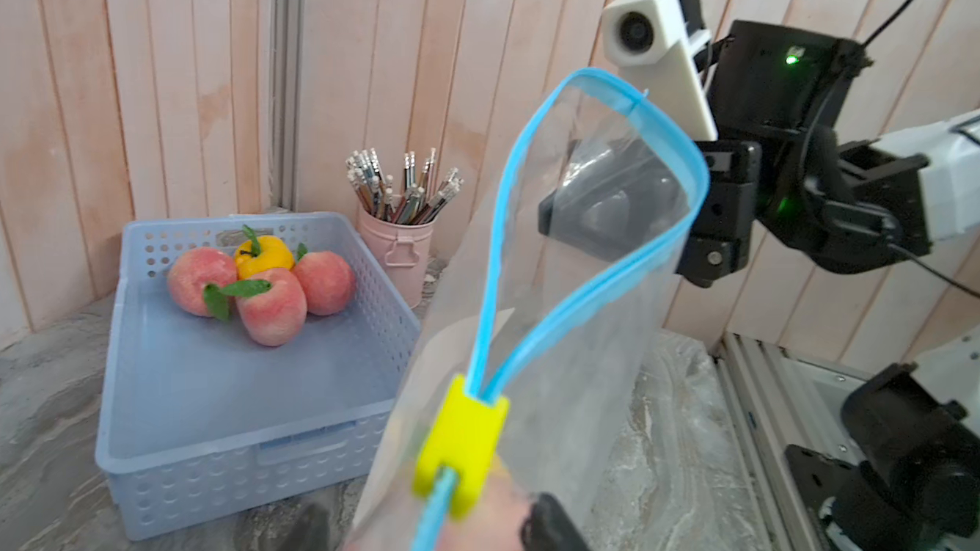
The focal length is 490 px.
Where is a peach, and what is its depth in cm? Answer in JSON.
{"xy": [323, 271], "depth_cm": 54.4}
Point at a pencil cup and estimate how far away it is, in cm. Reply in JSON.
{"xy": [396, 243], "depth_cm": 57.2}
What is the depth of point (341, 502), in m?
0.38
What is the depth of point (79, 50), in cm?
47.2
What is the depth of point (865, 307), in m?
0.63
